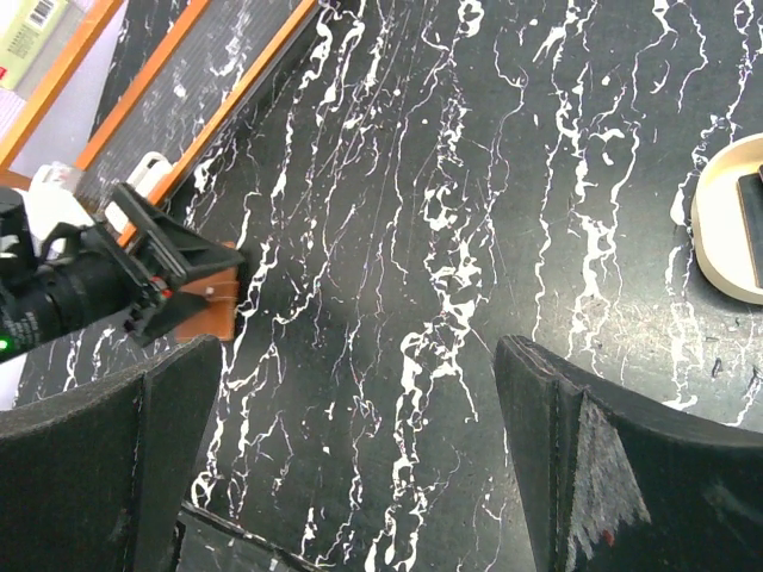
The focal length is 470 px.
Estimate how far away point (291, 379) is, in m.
0.450
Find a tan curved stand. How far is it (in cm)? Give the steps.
Pixel: (724, 259)
Edge pixels: (727, 147), (727, 294)
Size in the image = 294 − 147 = 147 px
Real size ≈ 9.5 cm
Distance = focal length × real size / size in the image = 470 × 9.5 / 147 = 30.4 cm
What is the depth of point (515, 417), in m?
0.129
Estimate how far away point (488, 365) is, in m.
0.372
